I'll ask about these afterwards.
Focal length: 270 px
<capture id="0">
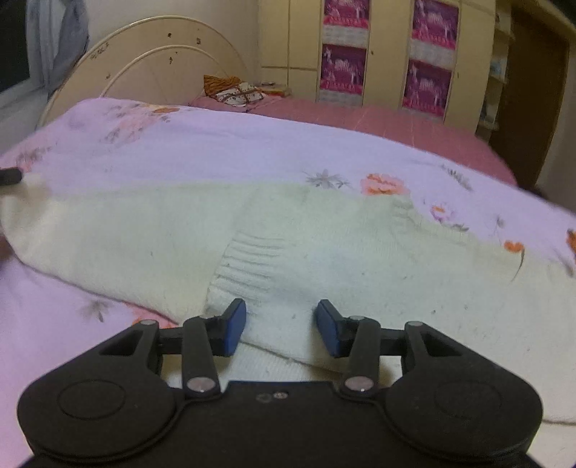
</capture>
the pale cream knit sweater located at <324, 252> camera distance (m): 0.19
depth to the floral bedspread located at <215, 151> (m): 0.32
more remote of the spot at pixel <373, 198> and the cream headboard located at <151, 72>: cream headboard located at <151, 72>
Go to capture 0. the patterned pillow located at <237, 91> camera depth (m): 1.57
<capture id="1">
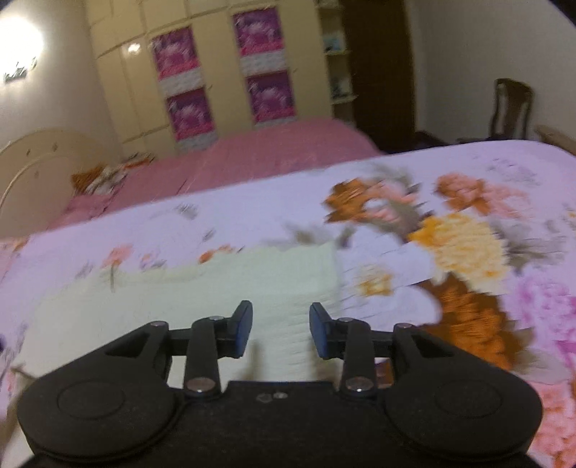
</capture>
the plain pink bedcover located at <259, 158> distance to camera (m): 1.31
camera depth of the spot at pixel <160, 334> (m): 0.08
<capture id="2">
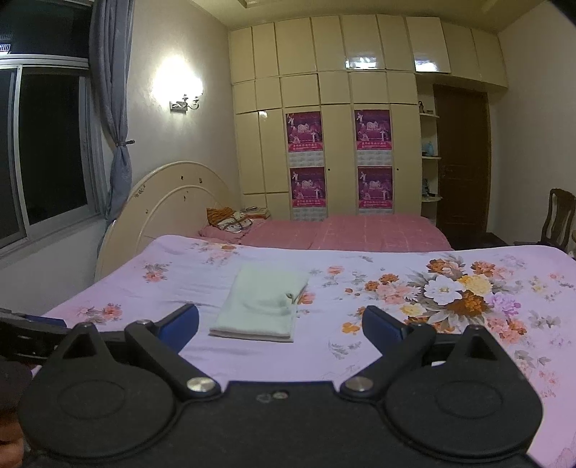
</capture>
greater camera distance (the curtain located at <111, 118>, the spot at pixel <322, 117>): spot at pixel <322, 117>
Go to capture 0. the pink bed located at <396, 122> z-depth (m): 1.37
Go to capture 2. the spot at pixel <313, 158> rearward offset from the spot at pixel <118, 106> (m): 1.66
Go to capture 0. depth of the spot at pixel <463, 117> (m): 1.80
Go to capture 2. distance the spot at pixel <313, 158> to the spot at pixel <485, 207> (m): 2.53
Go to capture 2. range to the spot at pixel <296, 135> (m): 2.79
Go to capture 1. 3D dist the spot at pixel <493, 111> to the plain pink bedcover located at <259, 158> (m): 2.13
